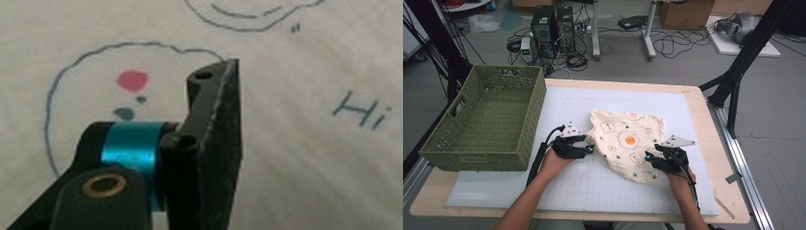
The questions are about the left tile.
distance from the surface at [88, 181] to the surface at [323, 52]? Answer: 9.5 centimeters
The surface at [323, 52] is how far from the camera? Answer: 14.5 centimeters
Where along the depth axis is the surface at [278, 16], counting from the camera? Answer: 15.4 centimeters
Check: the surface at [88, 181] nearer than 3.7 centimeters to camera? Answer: No
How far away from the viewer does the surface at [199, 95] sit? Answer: 8.7 centimeters
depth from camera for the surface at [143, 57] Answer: 15.2 centimeters
